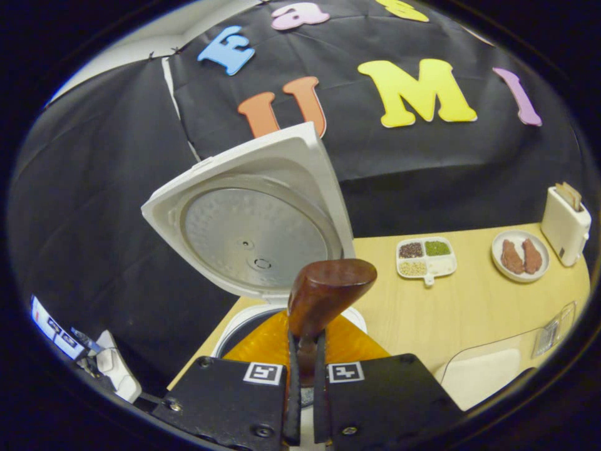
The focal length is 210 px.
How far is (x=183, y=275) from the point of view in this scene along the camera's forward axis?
0.871 m

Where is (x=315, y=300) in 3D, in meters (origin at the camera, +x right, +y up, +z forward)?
(0.006, -0.035, 0.076)

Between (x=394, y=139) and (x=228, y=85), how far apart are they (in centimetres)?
63.5

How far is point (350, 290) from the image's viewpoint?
7.0cm

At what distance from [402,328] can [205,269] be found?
385mm

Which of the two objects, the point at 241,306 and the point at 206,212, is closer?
the point at 206,212

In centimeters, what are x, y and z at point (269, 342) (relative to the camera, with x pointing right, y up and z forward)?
(-1.7, -7.2, 9.1)

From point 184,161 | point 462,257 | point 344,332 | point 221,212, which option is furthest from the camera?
point 184,161

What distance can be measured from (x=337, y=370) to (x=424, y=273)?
461mm

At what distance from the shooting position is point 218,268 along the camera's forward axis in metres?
0.252

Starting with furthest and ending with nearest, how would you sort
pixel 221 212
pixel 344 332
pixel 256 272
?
pixel 256 272 > pixel 221 212 > pixel 344 332

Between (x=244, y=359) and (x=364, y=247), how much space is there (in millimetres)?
584

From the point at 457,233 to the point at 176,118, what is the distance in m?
1.056

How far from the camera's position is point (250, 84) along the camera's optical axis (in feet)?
1.770

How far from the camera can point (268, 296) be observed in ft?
0.913

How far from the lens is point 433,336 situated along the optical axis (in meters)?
0.267

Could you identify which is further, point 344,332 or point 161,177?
point 161,177

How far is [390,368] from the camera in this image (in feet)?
0.181

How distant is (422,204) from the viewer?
0.601 meters

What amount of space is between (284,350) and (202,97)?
0.821m

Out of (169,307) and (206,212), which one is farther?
(169,307)

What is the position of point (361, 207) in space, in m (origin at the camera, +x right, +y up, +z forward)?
(0.214, 0.072, 0.682)

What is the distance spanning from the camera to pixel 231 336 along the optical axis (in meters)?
0.259
